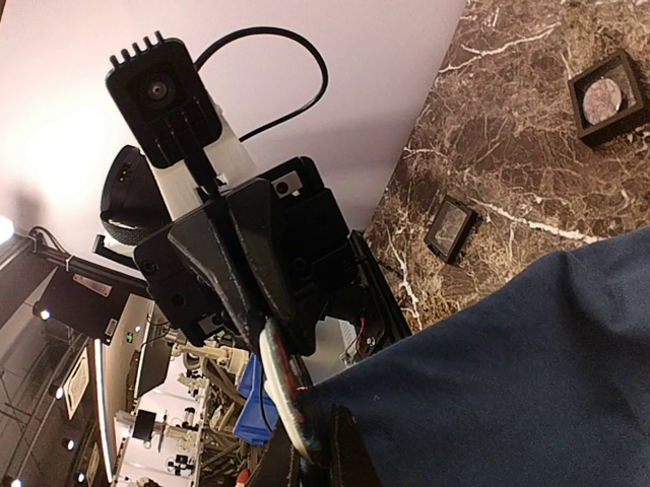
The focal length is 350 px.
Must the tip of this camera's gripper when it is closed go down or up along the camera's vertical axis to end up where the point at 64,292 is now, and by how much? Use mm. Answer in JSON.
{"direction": "down", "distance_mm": 77}

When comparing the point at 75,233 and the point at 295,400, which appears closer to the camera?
the point at 295,400

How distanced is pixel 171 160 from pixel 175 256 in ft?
0.142

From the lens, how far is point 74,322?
2.434 ft

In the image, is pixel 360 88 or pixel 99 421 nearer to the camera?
pixel 360 88

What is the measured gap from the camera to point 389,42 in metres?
0.544

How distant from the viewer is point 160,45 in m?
0.110

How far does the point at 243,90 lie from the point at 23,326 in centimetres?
443.0

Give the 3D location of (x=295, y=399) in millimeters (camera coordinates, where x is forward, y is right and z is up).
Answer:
(81, -5, -39)

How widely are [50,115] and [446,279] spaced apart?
31.11 inches

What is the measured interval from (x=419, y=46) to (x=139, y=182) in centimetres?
55.8

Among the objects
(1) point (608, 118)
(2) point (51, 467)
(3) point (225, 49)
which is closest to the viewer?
(1) point (608, 118)

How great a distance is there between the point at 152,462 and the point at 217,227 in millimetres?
3920

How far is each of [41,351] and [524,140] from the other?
16.562ft

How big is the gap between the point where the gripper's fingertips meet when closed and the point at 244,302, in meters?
0.041

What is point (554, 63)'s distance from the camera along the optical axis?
280mm

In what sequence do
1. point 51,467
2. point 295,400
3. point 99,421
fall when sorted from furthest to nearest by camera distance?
point 99,421, point 51,467, point 295,400

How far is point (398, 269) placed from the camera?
0.512 meters

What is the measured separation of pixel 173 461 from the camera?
113.76 inches

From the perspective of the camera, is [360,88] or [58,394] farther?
[58,394]

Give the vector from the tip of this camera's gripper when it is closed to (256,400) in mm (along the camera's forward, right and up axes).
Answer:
(596, -128, -284)

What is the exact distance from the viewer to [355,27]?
1.751ft

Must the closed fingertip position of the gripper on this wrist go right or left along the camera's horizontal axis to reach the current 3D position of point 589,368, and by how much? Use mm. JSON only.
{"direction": "right", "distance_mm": 147}

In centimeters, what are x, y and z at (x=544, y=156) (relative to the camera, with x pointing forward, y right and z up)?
(28.1, 22.3, 8.5)

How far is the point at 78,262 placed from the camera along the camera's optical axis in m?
0.702

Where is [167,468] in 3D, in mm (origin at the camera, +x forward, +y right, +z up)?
(2909, -1568, -2362)

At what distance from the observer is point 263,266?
0.348ft
